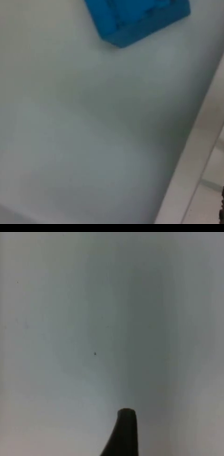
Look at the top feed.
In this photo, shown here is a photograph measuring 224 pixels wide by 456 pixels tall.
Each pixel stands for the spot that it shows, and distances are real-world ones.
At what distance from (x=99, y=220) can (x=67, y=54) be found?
0.132 metres

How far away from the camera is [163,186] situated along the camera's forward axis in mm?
227

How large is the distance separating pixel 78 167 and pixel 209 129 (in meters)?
0.123

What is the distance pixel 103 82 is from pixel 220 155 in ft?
0.324

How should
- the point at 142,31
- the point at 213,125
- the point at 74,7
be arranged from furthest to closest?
the point at 74,7 > the point at 142,31 > the point at 213,125

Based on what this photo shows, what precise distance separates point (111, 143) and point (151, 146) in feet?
0.105

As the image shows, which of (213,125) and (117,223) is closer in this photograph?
(213,125)

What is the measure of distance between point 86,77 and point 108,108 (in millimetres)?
30

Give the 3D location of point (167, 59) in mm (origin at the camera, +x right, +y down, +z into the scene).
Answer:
(39, -37, 224)

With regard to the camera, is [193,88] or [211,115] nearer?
[211,115]

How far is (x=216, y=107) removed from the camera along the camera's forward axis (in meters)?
0.166

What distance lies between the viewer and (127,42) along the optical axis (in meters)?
0.221

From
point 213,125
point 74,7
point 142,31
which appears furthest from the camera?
point 74,7

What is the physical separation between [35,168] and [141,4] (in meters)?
0.162

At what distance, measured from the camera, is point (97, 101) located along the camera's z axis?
0.816 ft

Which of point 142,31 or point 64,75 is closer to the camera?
point 142,31

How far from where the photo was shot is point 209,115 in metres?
0.167

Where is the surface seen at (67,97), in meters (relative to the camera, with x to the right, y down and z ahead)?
(-0.035, -0.012, 0.256)

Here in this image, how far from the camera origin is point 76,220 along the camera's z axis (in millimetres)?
258

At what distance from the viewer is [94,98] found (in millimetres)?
249

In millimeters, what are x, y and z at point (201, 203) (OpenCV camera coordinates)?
(60, 62, 217)

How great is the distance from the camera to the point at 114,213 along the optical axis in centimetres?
24.4

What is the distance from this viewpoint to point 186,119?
22.0 cm
